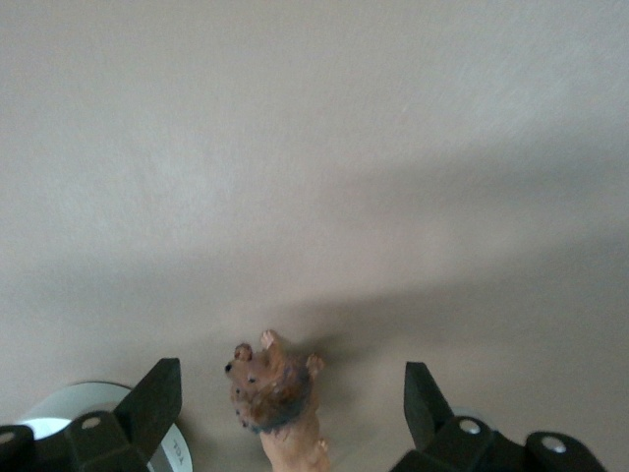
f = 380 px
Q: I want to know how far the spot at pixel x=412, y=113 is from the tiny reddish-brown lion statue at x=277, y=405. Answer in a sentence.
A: I get 15.4 cm.
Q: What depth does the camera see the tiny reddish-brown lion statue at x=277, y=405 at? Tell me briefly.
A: Roughly 16.2 cm.
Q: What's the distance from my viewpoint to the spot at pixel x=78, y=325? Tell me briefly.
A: Estimated at 23.3 cm.
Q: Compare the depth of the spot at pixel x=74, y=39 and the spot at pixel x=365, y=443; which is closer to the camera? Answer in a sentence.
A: That would be the spot at pixel x=74, y=39.
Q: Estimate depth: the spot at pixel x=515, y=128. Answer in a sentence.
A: Its depth is about 19.2 cm.
